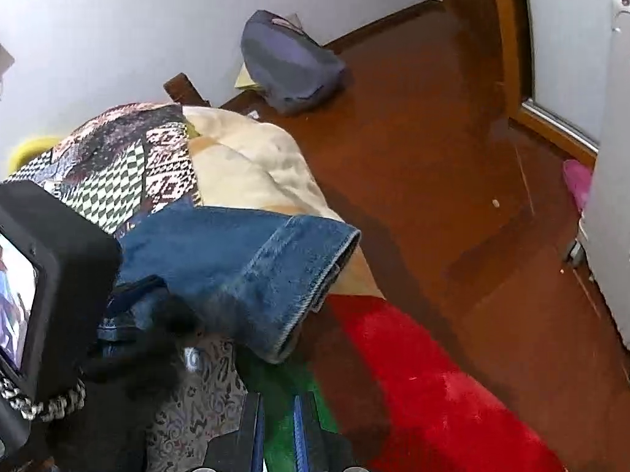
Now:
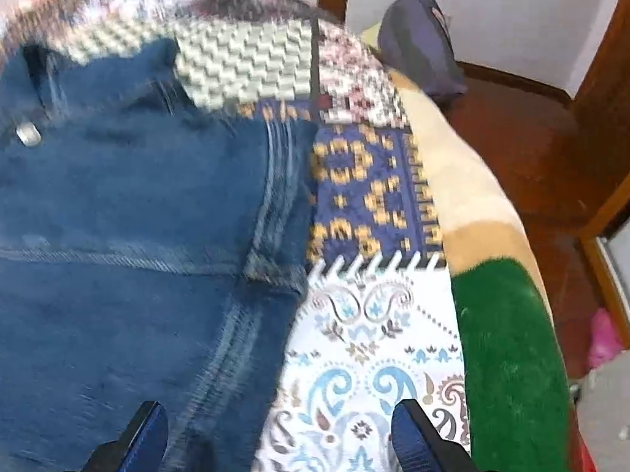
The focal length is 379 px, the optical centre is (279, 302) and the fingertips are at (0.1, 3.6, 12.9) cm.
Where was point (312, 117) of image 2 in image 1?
[142, 220]
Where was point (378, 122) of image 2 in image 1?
[178, 196]
